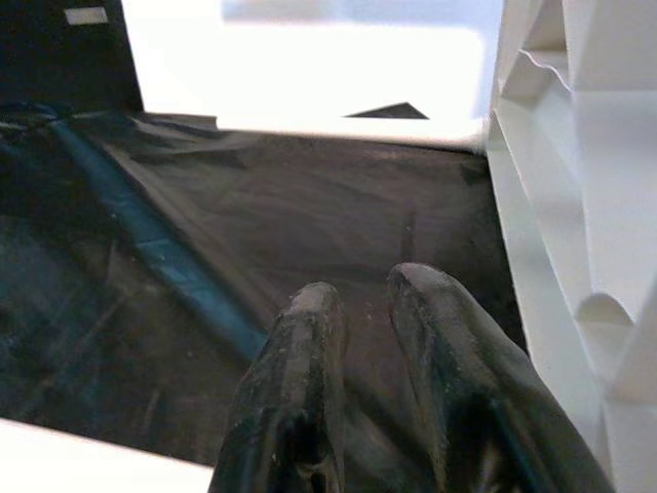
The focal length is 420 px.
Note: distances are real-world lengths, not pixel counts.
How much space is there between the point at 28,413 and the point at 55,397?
13mm

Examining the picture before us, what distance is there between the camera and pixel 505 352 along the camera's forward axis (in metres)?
0.063

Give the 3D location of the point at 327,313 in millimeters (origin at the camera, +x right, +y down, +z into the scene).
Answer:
(0, 13, 77)

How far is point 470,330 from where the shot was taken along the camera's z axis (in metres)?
0.067

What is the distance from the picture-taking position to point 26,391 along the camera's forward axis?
0.749ft

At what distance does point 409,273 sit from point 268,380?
3.8 cm

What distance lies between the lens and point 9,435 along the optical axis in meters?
0.203

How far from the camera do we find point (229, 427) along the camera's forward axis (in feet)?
0.197

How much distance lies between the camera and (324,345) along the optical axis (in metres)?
0.069

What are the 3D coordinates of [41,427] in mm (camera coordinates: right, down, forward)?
(-147, 95, 210)

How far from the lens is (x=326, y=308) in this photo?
0.079 metres

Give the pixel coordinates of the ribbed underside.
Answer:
(576, 204)

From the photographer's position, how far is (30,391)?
228mm
